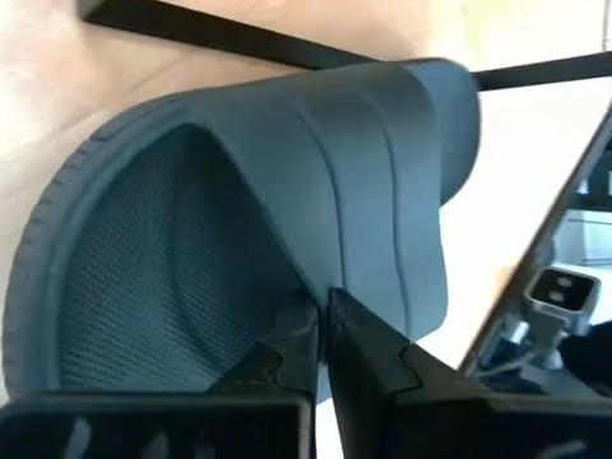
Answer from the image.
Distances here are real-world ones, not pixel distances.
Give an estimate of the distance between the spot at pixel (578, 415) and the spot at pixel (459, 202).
30.2 cm
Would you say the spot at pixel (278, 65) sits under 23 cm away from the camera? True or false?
true
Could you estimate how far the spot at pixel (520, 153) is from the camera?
39.2 cm
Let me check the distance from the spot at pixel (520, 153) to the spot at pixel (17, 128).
39.8 cm
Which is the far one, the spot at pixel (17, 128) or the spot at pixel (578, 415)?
the spot at pixel (17, 128)
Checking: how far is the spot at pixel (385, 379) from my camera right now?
6.1 cm
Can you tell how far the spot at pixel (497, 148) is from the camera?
35.5 cm
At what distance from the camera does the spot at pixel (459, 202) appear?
32.2 cm
